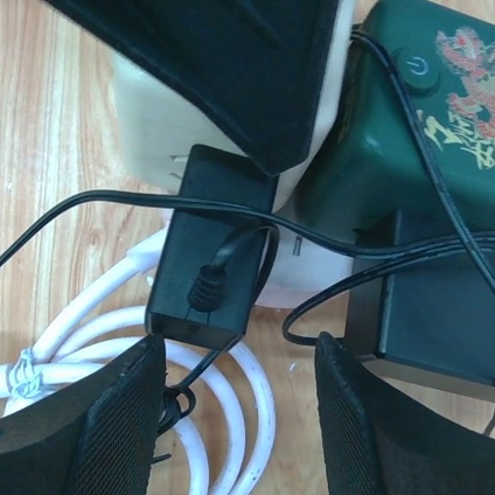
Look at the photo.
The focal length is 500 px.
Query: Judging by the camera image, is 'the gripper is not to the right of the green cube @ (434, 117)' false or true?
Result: true
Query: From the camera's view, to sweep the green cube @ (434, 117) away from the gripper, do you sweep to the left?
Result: no
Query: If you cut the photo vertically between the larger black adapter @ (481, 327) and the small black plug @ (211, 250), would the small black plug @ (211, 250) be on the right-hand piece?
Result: no
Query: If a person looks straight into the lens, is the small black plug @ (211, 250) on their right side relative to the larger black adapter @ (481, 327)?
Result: yes
